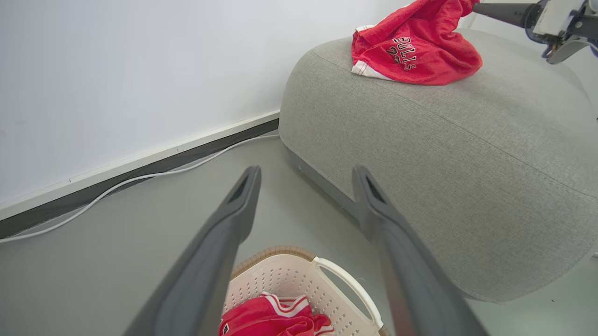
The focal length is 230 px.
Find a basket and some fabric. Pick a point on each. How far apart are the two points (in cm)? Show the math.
Basket: at (281, 272), depth ≈ 31.1 cm
Fabric: at (409, 50), depth ≈ 31.9 cm
Offset across the image ≈ 36.1 cm
Depth offset = 31.9 - 31.1 = 0.8 cm
Distance = √(offset across the image² + depth offset²) = √(36.1² + 0.8²) = 36.1 cm
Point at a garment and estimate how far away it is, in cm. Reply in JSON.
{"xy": [273, 315], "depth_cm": 30.0}
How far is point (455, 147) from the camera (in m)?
0.282
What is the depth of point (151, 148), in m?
0.466
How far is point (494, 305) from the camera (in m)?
0.412
